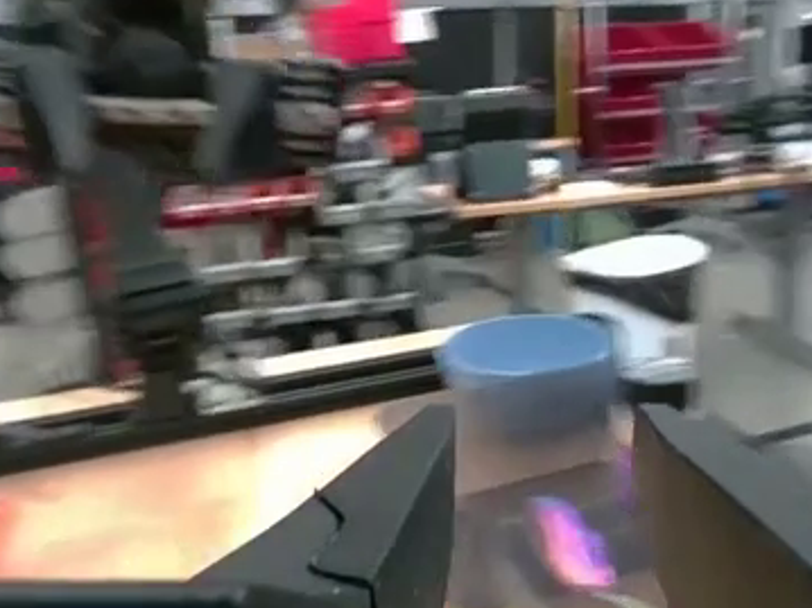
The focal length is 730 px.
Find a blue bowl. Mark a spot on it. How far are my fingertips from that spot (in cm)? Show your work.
Where the fingertips would meet: at (543, 430), depth ≈ 10.9 cm
Blue bowl: at (550, 401), depth ≈ 55.9 cm
Ahead = object depth - fingertip depth = 55.9 - 10.9 = 45.0 cm
Right of the fingertips ≈ 4.9 cm
Down from the fingertips ≈ 5.4 cm
Distance = sqrt(ahead^2 + right^2 + down^2) = sqrt(45.0^2 + 4.9^2 + 5.4^2) = 45.6 cm
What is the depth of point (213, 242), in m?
2.194
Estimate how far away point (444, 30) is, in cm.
478.4
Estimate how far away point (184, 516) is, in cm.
52.8
